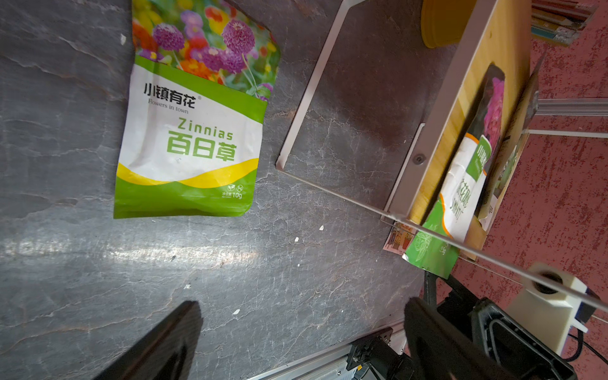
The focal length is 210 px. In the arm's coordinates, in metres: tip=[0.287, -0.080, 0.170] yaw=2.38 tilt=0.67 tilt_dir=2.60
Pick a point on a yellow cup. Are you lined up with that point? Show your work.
Yellow cup: at (444, 19)
Where the gripper would land if lowered straight down: (206, 201)
Offset right in the image ≈ 0.373 m
Offset up in the image ≈ 0.202 m
Image right, in the arm's axes = (cos(yaw), sin(yaw)) = (cos(2.38), sin(2.38)) = (-0.724, 0.690)
Image up, in the arm's axes = (-sin(yaw), cos(yaw)) = (-0.690, -0.724)
Move = offset right · image right + offset up · image up = 0.373 · (-0.724, 0.690) + 0.202 · (-0.690, -0.724) = (-0.409, 0.111) m
Goal = tip + move = (0.287, -0.080) + (-0.409, 0.111) = (-0.122, 0.031) m
Distance to move = √((-0.409)² + 0.111²) = 0.424 m
Lined up (within 0.02 m)? 0.424 ≥ 0.02, so no
